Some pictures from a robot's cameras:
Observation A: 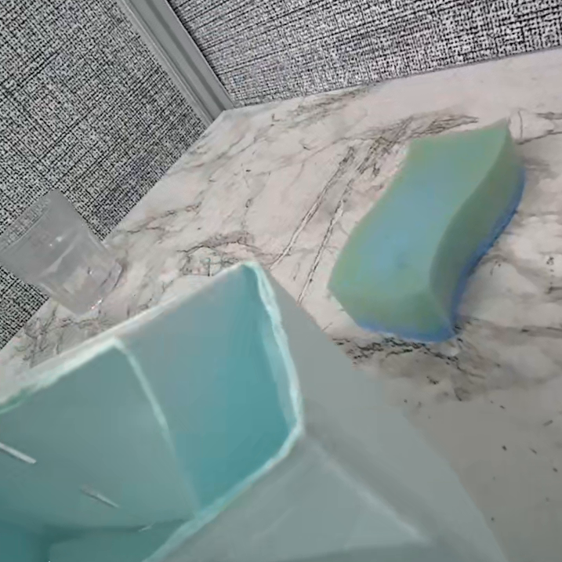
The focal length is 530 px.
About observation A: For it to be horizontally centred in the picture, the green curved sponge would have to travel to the left.
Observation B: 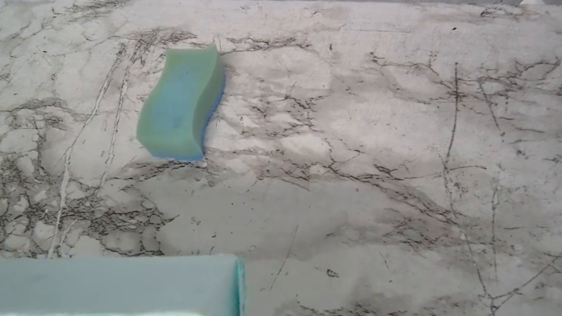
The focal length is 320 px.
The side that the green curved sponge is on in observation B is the left.
